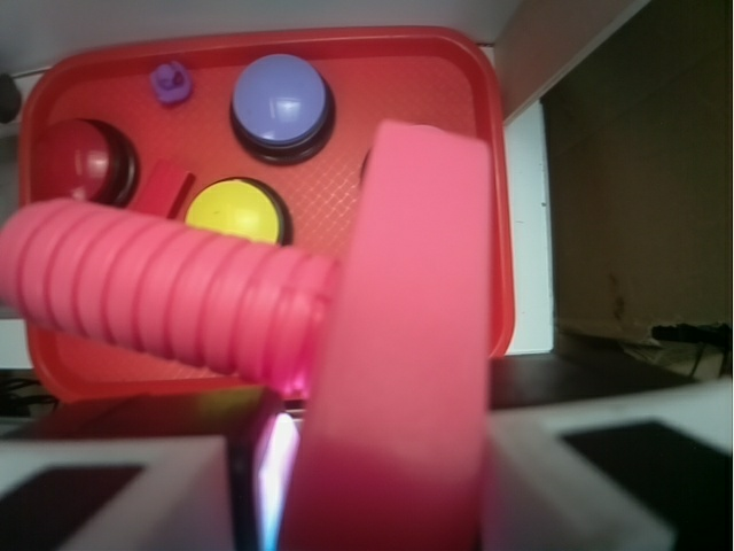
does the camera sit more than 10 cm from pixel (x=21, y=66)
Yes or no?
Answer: Yes.
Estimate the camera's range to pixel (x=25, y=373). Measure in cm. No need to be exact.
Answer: About 31 cm from the camera.
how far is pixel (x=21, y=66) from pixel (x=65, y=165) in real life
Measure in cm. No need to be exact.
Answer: roughly 13 cm
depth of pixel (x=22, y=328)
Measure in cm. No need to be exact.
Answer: Roughly 31 cm from the viewpoint.
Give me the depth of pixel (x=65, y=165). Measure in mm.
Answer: 277 mm from the camera.
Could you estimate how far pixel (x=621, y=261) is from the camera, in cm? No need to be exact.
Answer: That's 32 cm.
